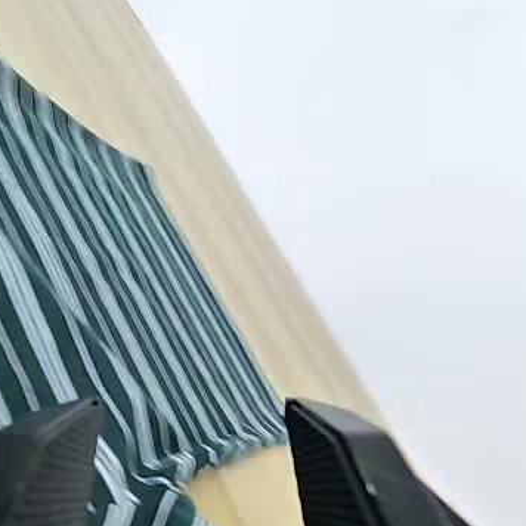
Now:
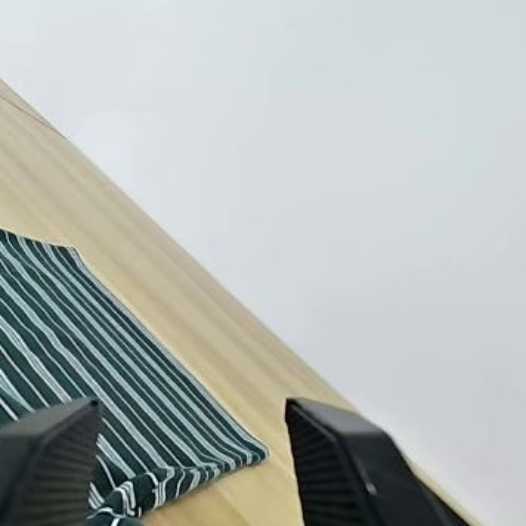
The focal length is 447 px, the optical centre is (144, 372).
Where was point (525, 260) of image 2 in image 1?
out of view
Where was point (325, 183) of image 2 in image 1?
[404, 156]
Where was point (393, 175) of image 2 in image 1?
[483, 165]
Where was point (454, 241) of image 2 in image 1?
[525, 258]
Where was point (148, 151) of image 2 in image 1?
[217, 68]
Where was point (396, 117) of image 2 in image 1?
[507, 98]
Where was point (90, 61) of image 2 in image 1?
out of view
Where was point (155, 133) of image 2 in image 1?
[231, 49]
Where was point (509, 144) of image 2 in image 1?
out of view
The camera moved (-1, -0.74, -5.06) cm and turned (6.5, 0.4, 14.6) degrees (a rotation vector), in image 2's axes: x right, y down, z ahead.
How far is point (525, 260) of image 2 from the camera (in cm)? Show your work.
Same point in image 1: out of view, so can't triangulate
Estimated depth ≈ 54.6 cm
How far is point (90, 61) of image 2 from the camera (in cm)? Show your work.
Same point in image 1: out of view, so can't triangulate
Estimated depth ≈ 74.0 cm
